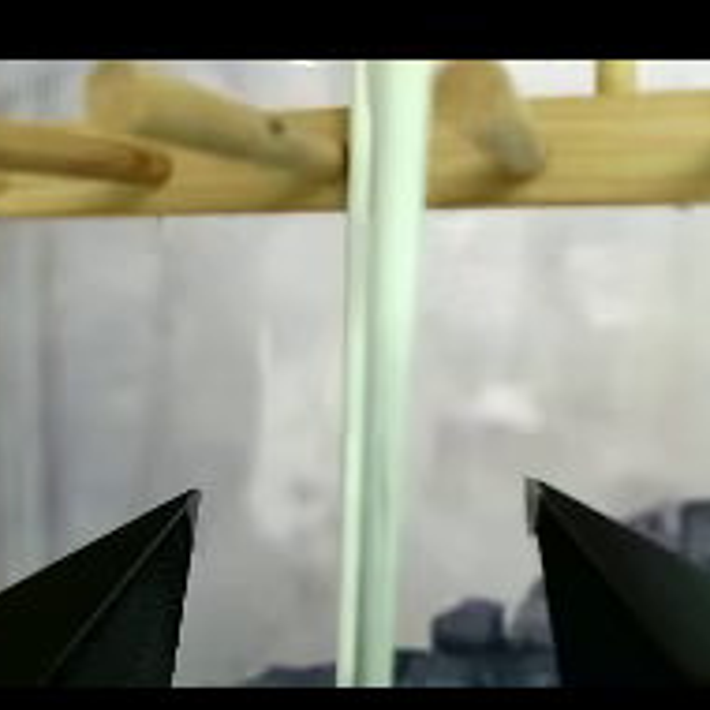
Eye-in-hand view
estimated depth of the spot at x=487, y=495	20.7 centimetres
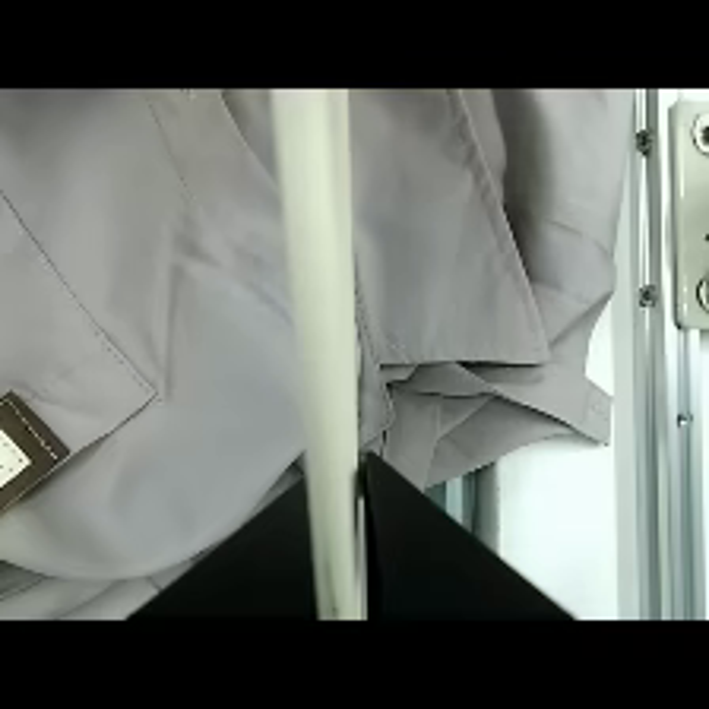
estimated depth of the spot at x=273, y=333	24.2 centimetres
